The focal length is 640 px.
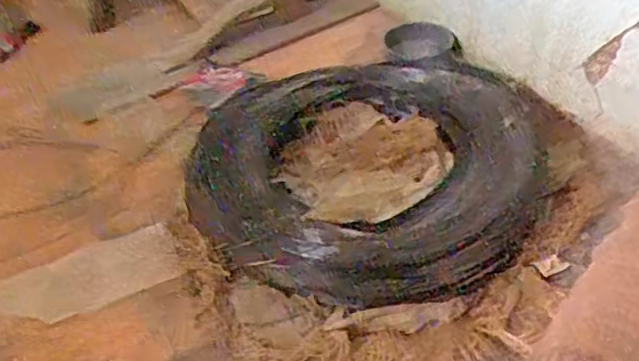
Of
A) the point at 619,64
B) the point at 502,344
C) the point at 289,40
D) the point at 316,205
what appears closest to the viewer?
the point at 502,344

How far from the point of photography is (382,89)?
0.726 meters

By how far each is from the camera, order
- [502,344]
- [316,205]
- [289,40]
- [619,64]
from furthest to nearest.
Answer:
[289,40] > [619,64] > [316,205] > [502,344]

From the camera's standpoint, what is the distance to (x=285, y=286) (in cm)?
56.6

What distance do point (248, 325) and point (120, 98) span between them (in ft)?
1.303

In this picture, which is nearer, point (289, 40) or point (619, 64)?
point (619, 64)

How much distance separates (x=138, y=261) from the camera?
2.031 feet

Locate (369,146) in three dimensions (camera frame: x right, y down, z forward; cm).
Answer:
(5.3, -3.6, 67.7)

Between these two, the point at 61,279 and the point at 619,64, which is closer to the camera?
the point at 61,279

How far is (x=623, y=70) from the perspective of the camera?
2.197 ft

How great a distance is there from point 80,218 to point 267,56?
39.4 centimetres

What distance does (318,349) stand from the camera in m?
0.530

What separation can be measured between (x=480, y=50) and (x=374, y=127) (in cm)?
23.4

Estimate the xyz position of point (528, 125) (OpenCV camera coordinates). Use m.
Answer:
(0.239, -0.063, 0.726)

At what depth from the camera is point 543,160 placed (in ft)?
2.264

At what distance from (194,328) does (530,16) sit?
511 millimetres

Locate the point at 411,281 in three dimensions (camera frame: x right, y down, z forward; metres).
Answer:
(0.080, 0.088, 0.555)

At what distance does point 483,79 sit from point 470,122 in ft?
0.289

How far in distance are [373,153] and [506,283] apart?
7.41 inches

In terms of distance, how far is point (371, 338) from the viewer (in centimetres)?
53.5

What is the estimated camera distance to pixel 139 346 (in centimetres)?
56.0

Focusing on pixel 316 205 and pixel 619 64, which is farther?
pixel 619 64

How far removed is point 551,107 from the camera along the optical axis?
0.737 m
